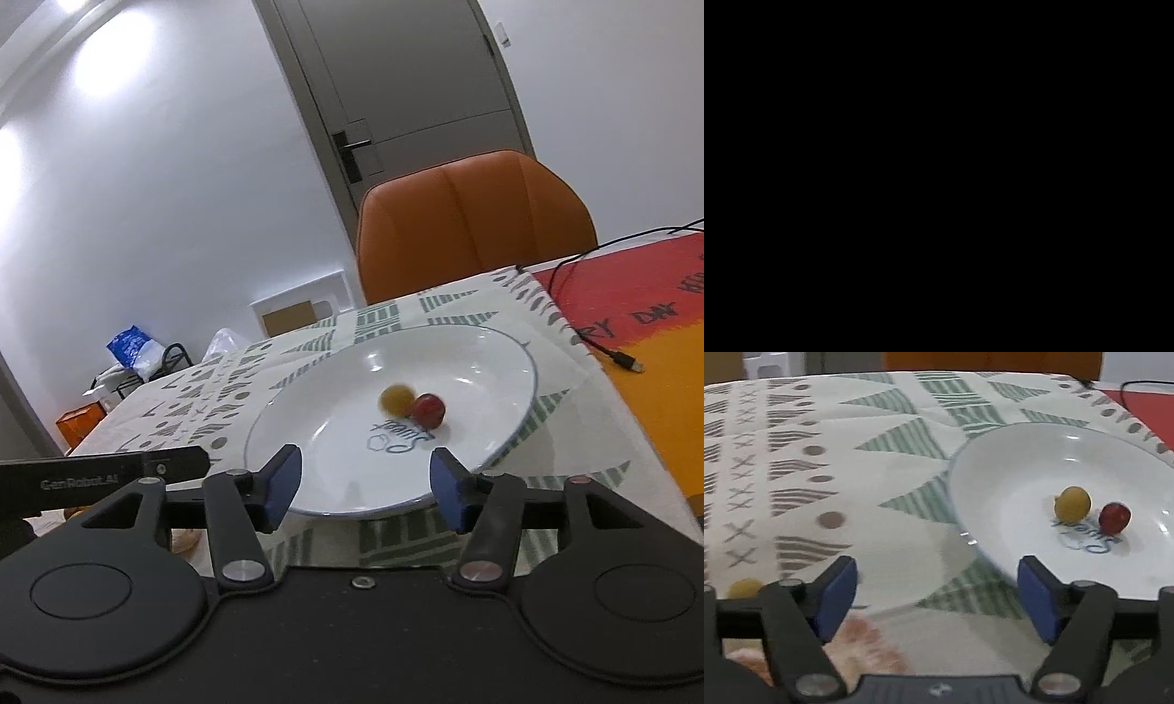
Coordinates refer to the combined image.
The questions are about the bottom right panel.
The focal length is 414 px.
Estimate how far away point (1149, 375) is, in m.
1.039
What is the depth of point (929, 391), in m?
0.466
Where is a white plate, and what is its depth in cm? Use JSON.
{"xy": [1151, 495], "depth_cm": 30.8}
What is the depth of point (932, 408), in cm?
42.0
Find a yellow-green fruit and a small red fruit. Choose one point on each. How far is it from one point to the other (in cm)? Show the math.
Yellow-green fruit: pixel (1072, 502), depth ≈ 28.2 cm
Small red fruit: pixel (1114, 518), depth ≈ 27.4 cm
Difference in the image plane ≈ 3.2 cm
Depth difference = 28.2 - 27.4 = 0.8 cm
Total distance = sqrt(difference in the image plane^2 + depth difference^2) = sqrt(3.2^2 + 0.8^2) = 3.3 cm
